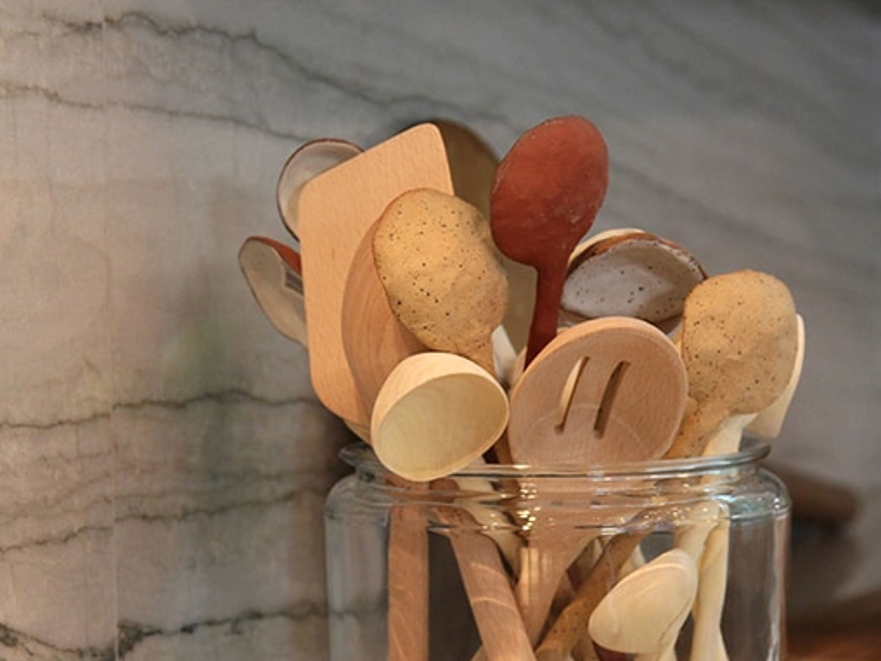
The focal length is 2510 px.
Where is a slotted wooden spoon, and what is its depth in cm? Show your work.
Pixel: (587, 431)
Edges: (525, 622), (636, 320)
Apparent span = √((636 − 525)² + (622 − 320)²) = 322 px
True span ≈ 13.5 cm
Depth = focal length × true span / apparent span = 2510 × 13.5 / 322 = 105.2 cm
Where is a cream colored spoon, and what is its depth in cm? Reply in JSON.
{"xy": [648, 639], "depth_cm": 104.9}
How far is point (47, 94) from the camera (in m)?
1.037
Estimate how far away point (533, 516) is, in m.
1.075
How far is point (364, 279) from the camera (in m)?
1.060
